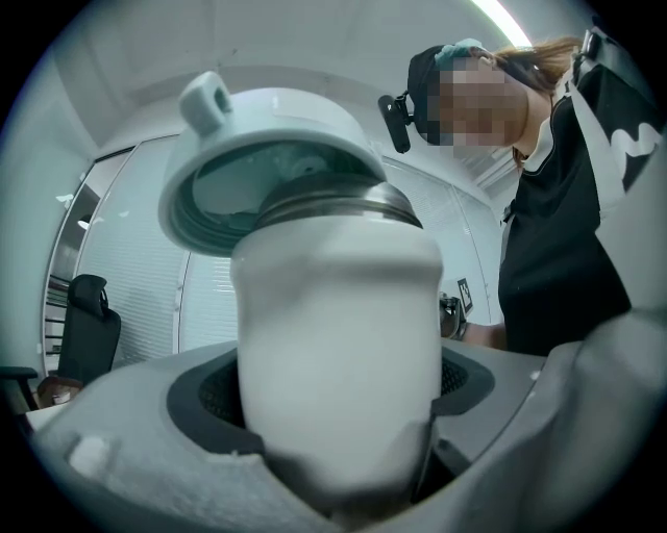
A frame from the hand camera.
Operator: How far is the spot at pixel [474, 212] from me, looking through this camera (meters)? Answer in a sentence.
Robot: The range from the camera to the spot at pixel [474, 212] is 1.48 m.
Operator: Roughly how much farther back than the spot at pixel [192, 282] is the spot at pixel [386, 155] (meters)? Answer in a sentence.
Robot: From the viewpoint, the spot at pixel [386, 155] is farther than the spot at pixel [192, 282] by approximately 0.64 m.
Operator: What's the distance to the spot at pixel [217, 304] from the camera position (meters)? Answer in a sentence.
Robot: The scene depth at the spot at pixel [217, 304] is 0.59 m.
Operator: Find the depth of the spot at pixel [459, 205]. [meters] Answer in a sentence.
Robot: The spot at pixel [459, 205] is at a depth of 1.40 m.
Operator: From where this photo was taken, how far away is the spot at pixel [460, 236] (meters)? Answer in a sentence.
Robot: Seen from the camera, the spot at pixel [460, 236] lies at a depth of 1.24 m.
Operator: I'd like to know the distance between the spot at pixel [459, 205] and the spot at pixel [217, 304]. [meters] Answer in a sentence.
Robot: Taking depth into account, the spot at pixel [459, 205] and the spot at pixel [217, 304] are 2.20 m apart.
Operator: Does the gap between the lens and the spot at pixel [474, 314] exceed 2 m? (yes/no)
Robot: no
